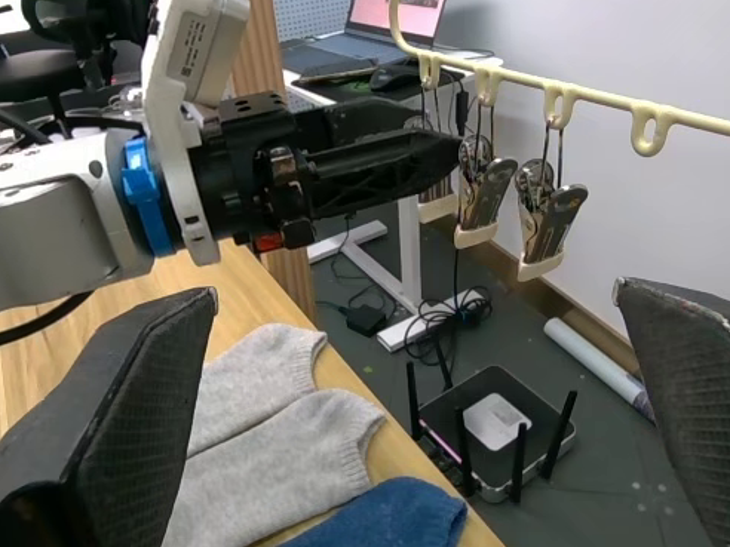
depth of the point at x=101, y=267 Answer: about 24.1 cm
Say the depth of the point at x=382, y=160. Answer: about 23.6 cm
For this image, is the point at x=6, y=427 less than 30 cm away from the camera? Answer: no
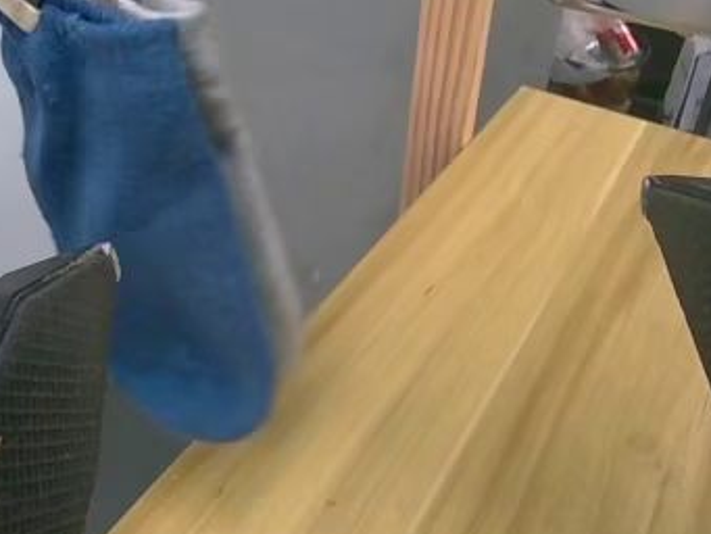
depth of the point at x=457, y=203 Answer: about 50.2 cm
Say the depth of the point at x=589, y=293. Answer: about 44.4 cm
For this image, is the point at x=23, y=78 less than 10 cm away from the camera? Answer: no
